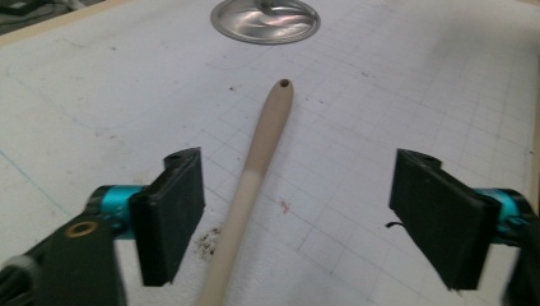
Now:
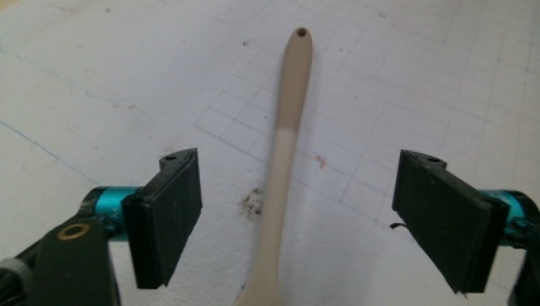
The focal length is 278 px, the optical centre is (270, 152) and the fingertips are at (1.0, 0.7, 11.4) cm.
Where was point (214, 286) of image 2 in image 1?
out of view
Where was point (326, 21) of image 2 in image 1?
[311, 75]
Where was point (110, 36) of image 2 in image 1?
[109, 71]
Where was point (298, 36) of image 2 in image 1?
[281, 86]
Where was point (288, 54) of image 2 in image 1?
[268, 101]
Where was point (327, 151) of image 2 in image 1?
[293, 197]
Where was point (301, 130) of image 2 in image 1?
[269, 174]
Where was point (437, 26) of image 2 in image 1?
[415, 88]
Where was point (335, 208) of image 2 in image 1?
[292, 256]
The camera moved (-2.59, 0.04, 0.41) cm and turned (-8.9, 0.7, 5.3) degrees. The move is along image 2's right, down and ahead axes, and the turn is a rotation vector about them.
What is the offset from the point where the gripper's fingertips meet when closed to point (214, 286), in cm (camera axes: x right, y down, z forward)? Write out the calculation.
Same point in image 1: out of view, so can't triangulate
Depth by eye ≈ 15.4 cm
Right of the camera = (x - centre x) × depth / focal length = (214 - 270) × 15.4 / 278 = -3.1 cm
Down from the camera = (y - centre y) × depth / focal length = (286 - 152) × 15.4 / 278 = 7.4 cm
From the fingertips = (right, down, depth) - fingertips = (-3.1, 7.4, 15.4) - (1.0, 0.7, 11.4) = (-4.1, 6.7, 4.0) cm
Between the fingers? no
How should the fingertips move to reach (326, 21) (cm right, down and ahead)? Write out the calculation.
Same point in image 1: (311, 75)
Lens distortion: small
Without the rotation = (311, 75) rotated by (8.9, -0.7, -5.3) degrees = (300, 23)
Disparity in x = 300 - 326 = -26 px
Pixels from centre = 300 - 270 = 30 px
Depth = (focal length × move right - pixels from centre × move ahead) / disparity = (278 × (-2.59) - 30 × 0.41) / (-26) = (-720.02 - 12.3) / (-26) = -732.32 / (-26) = 28.2 cm
Right of the camera ≈ 5.8 cm
Down from the camera ≈ -13.5 cm
From the fingertips = (right, down, depth) - fingertips = (5.8, -13.5, 28.2) - (1.0, 0.7, 11.4) = (4.8, -14.2, 16.8) cm
Between the fingers? no
